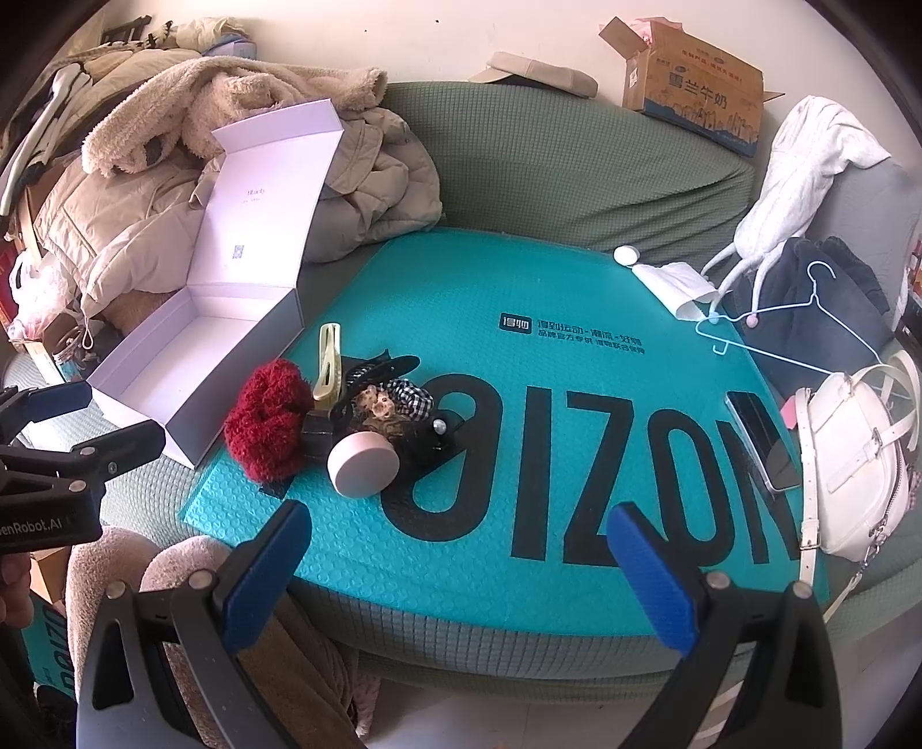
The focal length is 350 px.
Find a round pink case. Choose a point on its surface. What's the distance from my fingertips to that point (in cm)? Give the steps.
Where the fingertips would meet: at (461, 495), depth ~ 12.9 cm
Round pink case: at (364, 462), depth ~ 23.3 cm
Ahead = object depth - fingertip depth = 23.3 - 12.9 = 10.4 cm
Right of the fingertips ~ -6.5 cm
Down from the fingertips ~ 0.7 cm
Straight-line distance = sqrt(ahead**2 + right**2 + down**2) = sqrt(10.4**2 + (-6.5)**2 + 0.7**2) = 12.3 cm
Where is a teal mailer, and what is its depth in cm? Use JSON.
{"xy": [518, 357], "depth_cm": 38.1}
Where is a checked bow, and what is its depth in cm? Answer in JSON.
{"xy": [403, 398], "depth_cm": 29.2}
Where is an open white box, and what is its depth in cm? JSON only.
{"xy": [173, 369], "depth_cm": 34.8}
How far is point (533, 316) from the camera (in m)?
0.443
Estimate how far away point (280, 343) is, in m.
0.370
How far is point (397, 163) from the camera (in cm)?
56.5
